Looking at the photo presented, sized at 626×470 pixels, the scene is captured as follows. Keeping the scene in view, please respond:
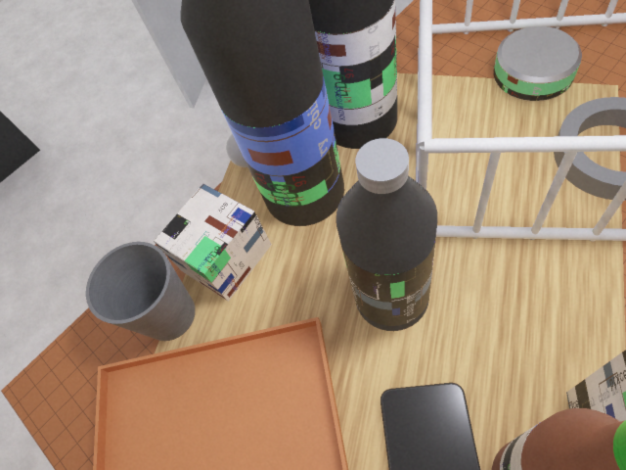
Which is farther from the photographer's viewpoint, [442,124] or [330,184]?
[442,124]

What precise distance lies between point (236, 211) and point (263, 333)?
0.115 metres

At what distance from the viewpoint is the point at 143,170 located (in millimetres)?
1470

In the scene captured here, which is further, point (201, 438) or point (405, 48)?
point (405, 48)

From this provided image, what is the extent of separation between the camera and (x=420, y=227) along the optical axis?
0.313m

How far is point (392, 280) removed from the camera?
0.346m

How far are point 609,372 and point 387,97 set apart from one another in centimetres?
31.5

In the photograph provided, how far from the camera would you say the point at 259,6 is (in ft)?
0.994

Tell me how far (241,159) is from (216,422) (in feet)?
0.874

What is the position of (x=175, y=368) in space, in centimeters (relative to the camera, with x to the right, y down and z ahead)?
(-12.8, 12.4, 46.0)

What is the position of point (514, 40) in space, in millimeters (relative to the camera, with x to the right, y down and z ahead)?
(220, -213, 542)

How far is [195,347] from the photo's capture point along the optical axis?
1.486 feet

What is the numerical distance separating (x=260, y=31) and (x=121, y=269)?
0.254 metres

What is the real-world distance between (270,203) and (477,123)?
0.801 ft

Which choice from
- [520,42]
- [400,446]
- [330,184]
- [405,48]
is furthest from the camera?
[405,48]

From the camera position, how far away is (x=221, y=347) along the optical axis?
462mm

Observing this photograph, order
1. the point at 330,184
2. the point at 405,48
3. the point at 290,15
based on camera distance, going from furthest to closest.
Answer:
the point at 405,48 > the point at 330,184 > the point at 290,15

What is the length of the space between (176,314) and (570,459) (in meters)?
0.323

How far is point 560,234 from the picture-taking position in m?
0.451

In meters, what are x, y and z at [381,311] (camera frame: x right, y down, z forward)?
(0.057, 0.063, 0.405)

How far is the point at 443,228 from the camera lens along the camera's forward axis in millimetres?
472

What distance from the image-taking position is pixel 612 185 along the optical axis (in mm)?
454

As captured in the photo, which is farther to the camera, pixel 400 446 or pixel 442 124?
pixel 442 124
